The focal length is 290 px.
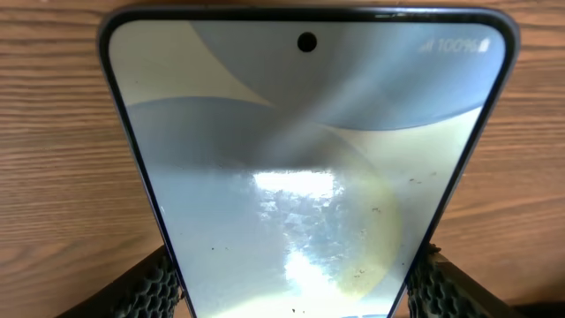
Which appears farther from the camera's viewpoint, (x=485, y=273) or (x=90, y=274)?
(x=485, y=273)

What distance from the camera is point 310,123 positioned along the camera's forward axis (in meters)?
0.061

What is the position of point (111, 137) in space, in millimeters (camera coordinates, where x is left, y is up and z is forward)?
(93, 12, 155)

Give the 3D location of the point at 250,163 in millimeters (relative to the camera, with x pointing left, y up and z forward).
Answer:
(8, -1, 68)

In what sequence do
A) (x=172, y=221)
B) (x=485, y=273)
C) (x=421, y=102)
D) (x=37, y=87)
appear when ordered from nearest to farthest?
(x=421, y=102), (x=172, y=221), (x=37, y=87), (x=485, y=273)

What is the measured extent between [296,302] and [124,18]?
0.309 feet

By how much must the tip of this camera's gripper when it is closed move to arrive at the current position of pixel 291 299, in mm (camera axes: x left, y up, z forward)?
(-4, -14, 2)

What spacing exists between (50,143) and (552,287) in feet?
1.618

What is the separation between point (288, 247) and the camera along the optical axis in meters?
0.083

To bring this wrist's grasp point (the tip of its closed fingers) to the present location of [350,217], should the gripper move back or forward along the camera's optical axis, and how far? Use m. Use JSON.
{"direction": "back", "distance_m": 0.020}

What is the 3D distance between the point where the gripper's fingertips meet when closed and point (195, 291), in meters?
0.030

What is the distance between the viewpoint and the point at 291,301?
9.8 cm

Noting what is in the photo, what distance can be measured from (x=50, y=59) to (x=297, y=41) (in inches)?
5.24

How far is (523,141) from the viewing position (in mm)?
182

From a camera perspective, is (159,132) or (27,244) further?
(27,244)

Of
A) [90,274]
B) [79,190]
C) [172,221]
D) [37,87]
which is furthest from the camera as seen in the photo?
[90,274]

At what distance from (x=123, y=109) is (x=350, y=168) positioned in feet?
0.167

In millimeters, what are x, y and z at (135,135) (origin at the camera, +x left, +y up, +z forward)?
(33, 5, 64)

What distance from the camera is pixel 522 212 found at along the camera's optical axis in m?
0.231

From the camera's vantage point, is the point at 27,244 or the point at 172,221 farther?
the point at 27,244

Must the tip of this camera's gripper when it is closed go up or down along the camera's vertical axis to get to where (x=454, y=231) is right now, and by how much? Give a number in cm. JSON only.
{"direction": "down", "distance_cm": 2.7}

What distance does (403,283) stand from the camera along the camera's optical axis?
0.090 meters

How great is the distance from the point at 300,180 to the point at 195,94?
0.101 ft

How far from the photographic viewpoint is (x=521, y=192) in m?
0.215

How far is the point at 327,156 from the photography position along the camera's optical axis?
65 millimetres

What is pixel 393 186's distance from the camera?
6.8cm
